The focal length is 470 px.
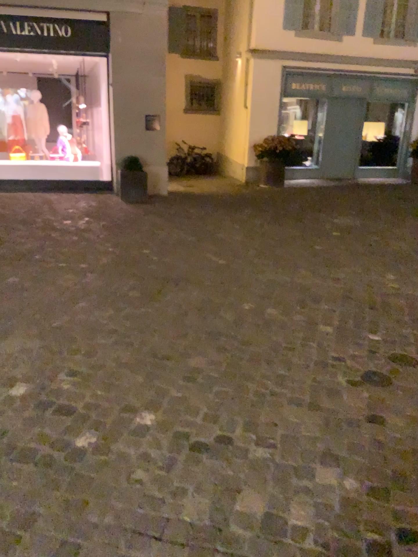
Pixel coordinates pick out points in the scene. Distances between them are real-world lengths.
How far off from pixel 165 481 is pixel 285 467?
509 mm

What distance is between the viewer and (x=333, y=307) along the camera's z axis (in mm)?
3721

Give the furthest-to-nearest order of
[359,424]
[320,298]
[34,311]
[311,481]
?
[320,298], [34,311], [359,424], [311,481]

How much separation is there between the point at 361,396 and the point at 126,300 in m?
1.99

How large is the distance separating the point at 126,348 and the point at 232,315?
918 mm

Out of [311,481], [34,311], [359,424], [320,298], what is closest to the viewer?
[311,481]

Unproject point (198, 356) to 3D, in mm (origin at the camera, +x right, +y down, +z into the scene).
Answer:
(-62, 524, 2893)

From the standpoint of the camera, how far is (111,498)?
183 cm

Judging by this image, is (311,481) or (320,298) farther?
(320,298)

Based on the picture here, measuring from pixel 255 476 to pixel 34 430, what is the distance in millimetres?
1037

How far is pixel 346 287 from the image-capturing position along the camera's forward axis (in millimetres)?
4160

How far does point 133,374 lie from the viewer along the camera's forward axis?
2.66 m

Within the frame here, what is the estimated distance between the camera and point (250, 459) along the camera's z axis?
2.04m

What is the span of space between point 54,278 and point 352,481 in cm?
314

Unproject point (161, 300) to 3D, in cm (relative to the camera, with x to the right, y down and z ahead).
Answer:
(-38, 23, 378)

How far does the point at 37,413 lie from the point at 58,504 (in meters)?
0.61

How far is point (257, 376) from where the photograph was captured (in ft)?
8.80

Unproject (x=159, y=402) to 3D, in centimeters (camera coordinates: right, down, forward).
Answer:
(-25, 67, 241)

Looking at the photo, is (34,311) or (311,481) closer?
(311,481)

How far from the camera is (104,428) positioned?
221 cm

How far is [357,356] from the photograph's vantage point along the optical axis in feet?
9.60

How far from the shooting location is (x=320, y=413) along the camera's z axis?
2.35 metres
